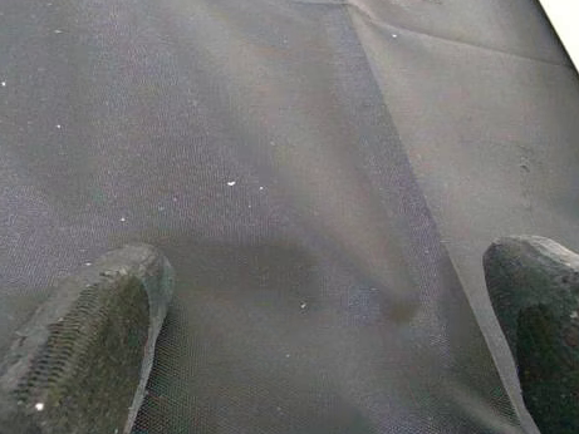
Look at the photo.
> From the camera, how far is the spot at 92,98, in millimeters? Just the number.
134
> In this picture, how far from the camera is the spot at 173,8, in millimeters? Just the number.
161
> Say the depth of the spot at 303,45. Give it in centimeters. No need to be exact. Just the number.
17
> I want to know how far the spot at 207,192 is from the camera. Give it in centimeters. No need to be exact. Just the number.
13
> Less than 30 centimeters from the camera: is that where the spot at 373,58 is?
Yes.
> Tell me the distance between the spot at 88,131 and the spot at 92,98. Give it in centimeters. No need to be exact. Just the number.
1
